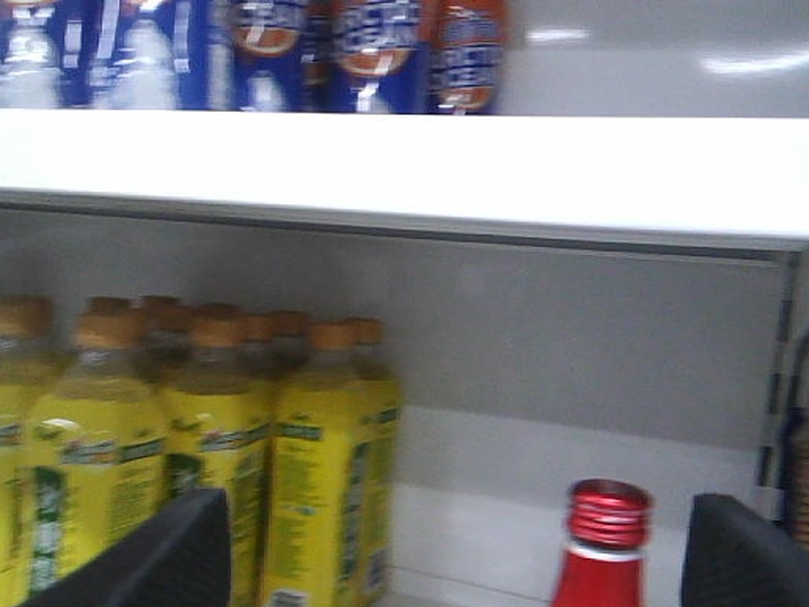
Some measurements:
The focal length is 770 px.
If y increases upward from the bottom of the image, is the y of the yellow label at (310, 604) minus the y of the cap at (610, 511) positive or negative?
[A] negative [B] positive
A
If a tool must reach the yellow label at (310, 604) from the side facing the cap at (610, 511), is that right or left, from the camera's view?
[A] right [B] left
A
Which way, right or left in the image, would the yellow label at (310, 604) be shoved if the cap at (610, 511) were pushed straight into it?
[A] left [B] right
A
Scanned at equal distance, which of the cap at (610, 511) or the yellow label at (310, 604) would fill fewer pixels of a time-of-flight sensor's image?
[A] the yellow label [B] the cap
B
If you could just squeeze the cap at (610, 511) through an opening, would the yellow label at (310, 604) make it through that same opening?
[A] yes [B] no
B
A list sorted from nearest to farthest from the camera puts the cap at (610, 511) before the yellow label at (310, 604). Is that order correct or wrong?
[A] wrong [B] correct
B
